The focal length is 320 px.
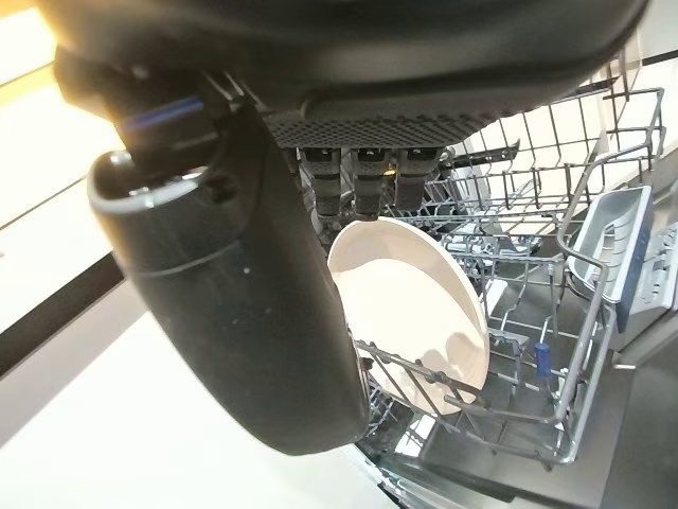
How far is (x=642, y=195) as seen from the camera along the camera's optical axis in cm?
32.0

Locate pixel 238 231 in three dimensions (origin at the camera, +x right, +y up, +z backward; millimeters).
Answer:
(-17, 6, -56)

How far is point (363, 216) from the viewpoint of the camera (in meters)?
0.19

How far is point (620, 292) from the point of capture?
271 millimetres

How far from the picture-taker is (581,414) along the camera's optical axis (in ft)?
0.75

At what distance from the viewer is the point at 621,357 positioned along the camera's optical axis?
30.0cm

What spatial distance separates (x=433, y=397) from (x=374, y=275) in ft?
0.44

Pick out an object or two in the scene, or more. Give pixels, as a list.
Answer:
- blue cutlery basket (627, 266)
- plate (418, 318)

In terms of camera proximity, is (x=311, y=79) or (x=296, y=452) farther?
(x=296, y=452)

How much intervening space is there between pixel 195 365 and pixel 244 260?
0.107 ft

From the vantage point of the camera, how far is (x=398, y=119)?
0.06 meters

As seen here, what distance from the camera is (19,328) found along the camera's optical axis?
0.23 metres

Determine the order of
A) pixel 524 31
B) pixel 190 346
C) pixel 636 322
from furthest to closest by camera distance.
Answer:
pixel 636 322, pixel 190 346, pixel 524 31

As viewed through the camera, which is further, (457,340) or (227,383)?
(457,340)

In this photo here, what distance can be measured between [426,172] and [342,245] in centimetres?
19.9

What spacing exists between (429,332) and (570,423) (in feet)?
0.41

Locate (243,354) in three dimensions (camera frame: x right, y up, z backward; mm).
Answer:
(-20, -19, -69)

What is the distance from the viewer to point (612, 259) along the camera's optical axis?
0.32 metres
